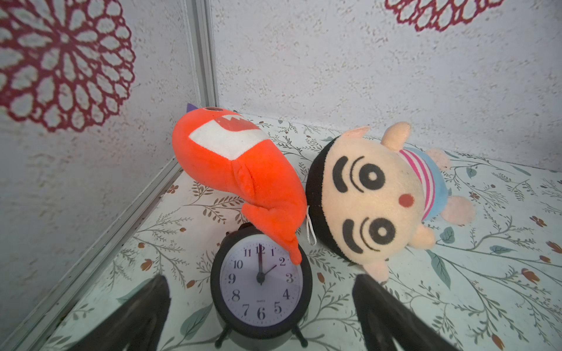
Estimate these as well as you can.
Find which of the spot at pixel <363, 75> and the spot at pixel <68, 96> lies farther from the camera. the spot at pixel <363, 75>
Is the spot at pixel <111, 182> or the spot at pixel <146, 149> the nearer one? the spot at pixel <111, 182>
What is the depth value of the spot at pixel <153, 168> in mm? 336 mm
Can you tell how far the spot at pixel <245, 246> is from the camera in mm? 173 mm
